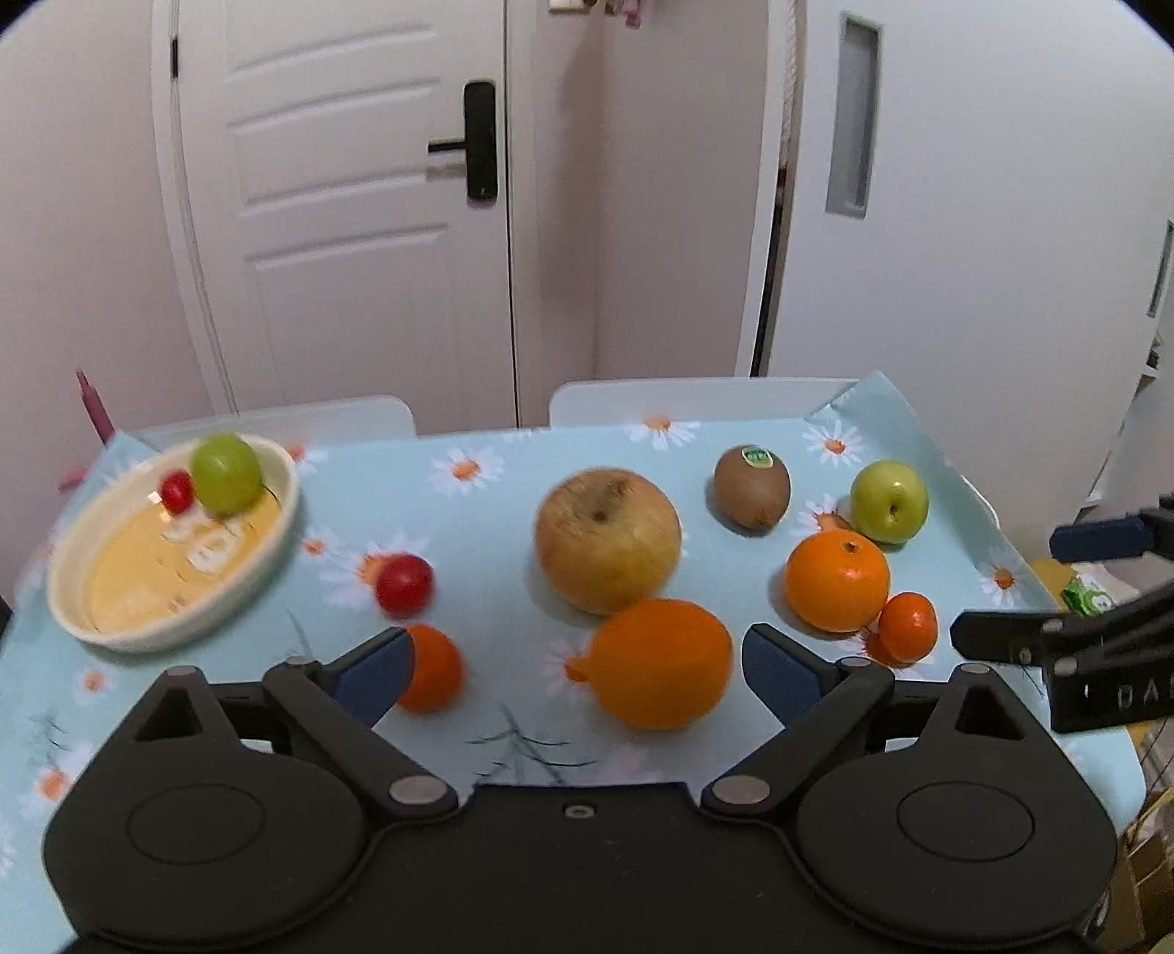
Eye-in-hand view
If the green fruit at (226, 474) were pushed sideways toward the image's nearest edge, would it go left or right?
Left.

A tight bounding box around the green apple at (890, 501) must grow to also include the small tangerine at (437, 668). Which side edge has to be pushed outward, the left or right one?
Left.

Using a depth slice that isolates whichever of the small tangerine at (437, 668) and the white door at (345, 206) is nearer, would the slice exclude the white door at (345, 206)?
Yes.

If the green apple at (890, 501) is the target, which direction of camera turn would correct the aim, right or left?
Right.

Suppose the small red fruit at (177, 492) gets flicked horizontally so it leaves the picture as soon as possible. Does it go right or left?
Left.

Suppose a bug flipped the camera feed horizontally. Would the white door at (345, 206) then show up to the right or left of the big yellowish apple at (607, 540)?
Right.

